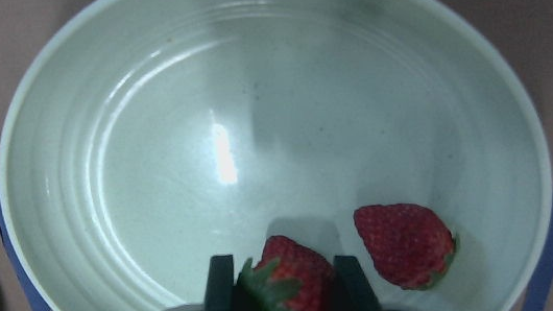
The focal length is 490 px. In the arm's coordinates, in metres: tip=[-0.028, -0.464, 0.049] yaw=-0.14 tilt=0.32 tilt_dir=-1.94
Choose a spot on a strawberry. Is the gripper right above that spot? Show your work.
Strawberry: pixel (292, 307)
Where the gripper would land: (285, 285)
Error right in the picture ≈ 0.003 m
Error up in the picture ≈ 0.017 m (measured parallel to the ground, though from here the point appears below the landing spot)
Picture right, in the arm's axes = (cos(yaw), sin(yaw)) = (cos(-0.14), sin(-0.14)) = (0.990, -0.140)
Picture up, in the arm's axes = (-sin(yaw), cos(yaw)) = (0.140, 0.990)
Move = error right × picture right + error up × picture up = 0.003 × (0.990, -0.140) + 0.017 × (0.140, 0.990) = (0.005, 0.016) m
Target = tip + move = (-0.028, -0.464) + (0.005, 0.016) = (-0.023, -0.448) m
Length of the move = √(0.005² + 0.016²) = 0.017 m
Lined up (within 0.02 m)? 0.017 < 0.02, so yes
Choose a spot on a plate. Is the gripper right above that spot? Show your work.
Plate: pixel (116, 180)
Where the gripper would land: (285, 285)
Error right in the picture ≈ -0.069 m
Error up in the picture ≈ 0.014 m
Picture right, in the arm's axes = (cos(yaw), sin(yaw)) = (cos(-0.14), sin(-0.14)) = (0.990, -0.140)
Picture up, in the arm's axes = (-sin(yaw), cos(yaw)) = (0.140, 0.990)
Move = error right × picture right + error up × picture up = -0.069 × (0.990, -0.140) + 0.014 × (0.140, 0.990) = (-0.066, 0.024) m
Target = tip + move = (-0.028, -0.464) + (-0.066, 0.024) = (-0.094, -0.440) m
Length of the move = √((-0.066)² + 0.024²) = 0.070 m
Lined up (within 0.02 m)? 0.070 ≥ 0.02, so no
